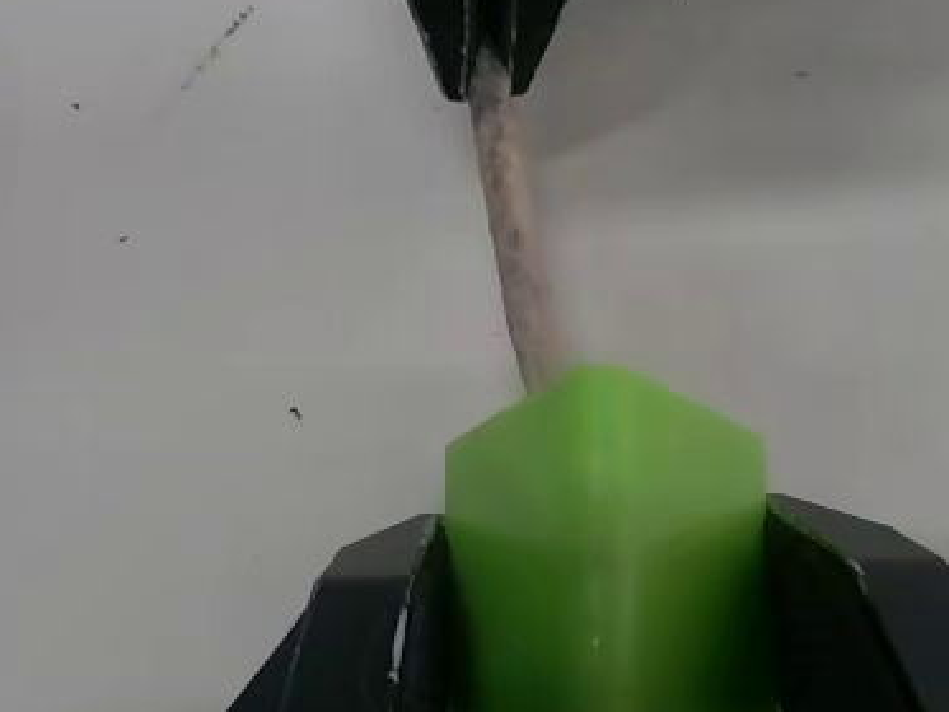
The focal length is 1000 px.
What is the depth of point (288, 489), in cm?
10.6
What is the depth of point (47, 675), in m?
0.101
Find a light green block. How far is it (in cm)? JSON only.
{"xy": [604, 504], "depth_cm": 8.0}
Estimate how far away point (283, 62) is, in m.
0.123
